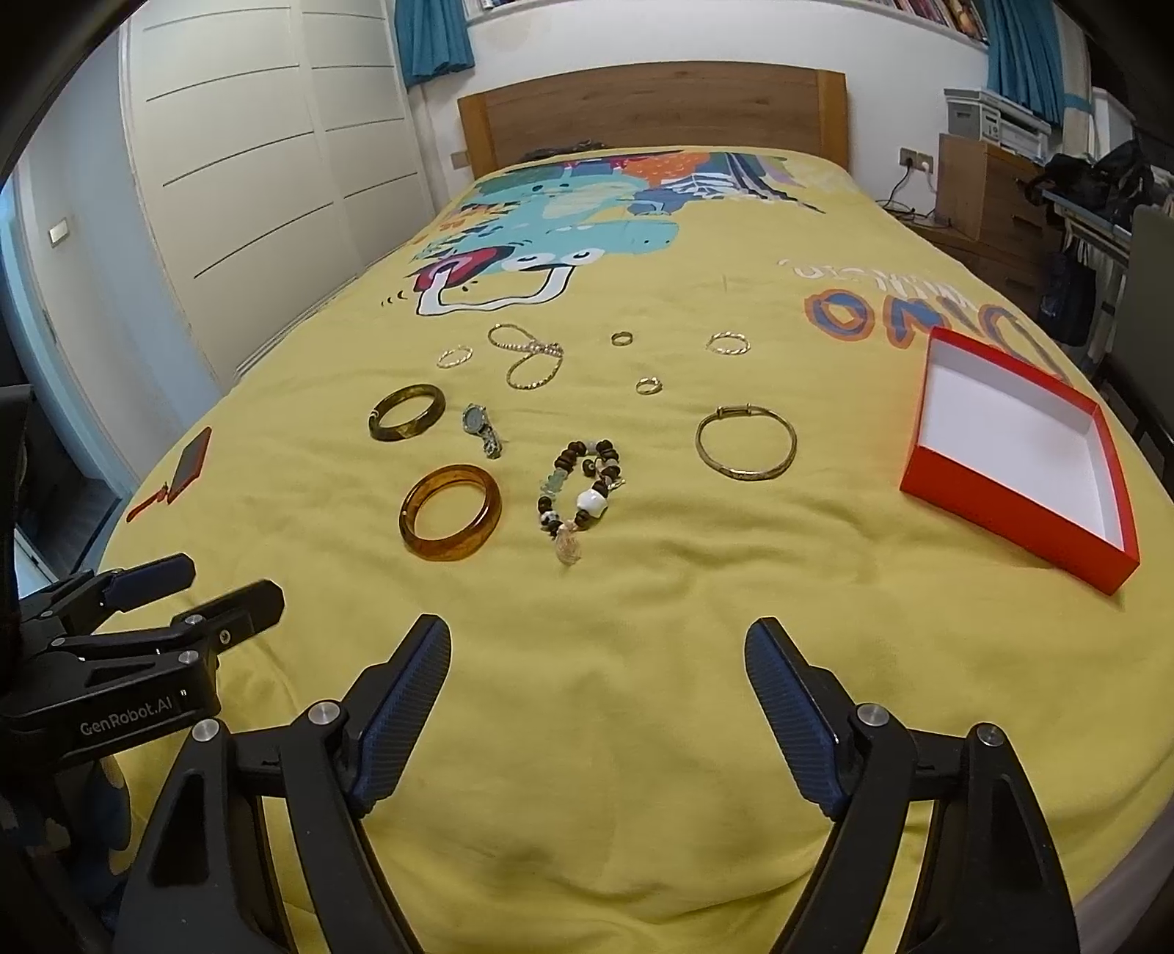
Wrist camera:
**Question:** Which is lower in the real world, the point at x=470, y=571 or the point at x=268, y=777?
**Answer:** point at x=470, y=571

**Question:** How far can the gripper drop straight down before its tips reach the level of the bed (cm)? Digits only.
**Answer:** 8.2

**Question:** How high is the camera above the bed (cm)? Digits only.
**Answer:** 20.2

